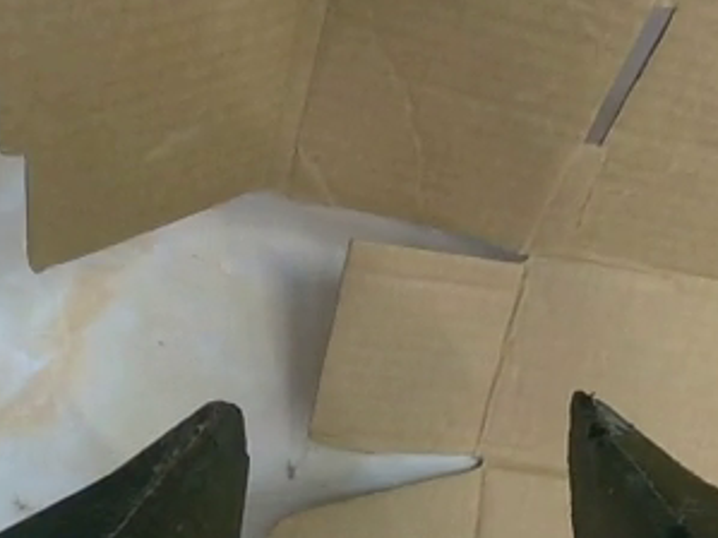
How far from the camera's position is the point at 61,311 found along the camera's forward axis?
193 mm

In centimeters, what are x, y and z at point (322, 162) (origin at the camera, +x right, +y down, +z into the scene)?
(-0.7, -2.1, 19.0)

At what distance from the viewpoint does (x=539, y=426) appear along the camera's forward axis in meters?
0.208

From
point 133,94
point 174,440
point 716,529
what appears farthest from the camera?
point 133,94

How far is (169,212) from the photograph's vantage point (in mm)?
184

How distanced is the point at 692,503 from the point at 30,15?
107mm

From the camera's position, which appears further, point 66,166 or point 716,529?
point 66,166

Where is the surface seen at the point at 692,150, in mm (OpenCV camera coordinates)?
(64, -23, 177)

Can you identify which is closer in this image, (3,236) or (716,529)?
(716,529)

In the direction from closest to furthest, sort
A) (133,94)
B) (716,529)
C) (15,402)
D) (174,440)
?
(716,529) → (174,440) → (133,94) → (15,402)

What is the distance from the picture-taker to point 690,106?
0.169 metres

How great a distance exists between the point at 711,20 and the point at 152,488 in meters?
0.117

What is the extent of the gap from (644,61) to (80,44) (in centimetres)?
9.3

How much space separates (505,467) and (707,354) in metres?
0.053

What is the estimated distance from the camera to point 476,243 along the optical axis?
0.678 ft

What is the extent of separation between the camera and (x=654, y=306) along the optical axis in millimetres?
207

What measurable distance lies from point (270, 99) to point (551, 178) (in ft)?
0.186

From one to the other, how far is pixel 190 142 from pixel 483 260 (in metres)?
0.066

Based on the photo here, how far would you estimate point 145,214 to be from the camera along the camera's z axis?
0.180 meters

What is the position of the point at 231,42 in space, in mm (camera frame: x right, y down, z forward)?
(-21, -38, 159)

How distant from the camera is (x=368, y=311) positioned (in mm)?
196

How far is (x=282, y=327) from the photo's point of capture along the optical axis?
20.2 cm

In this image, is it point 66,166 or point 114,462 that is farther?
point 114,462
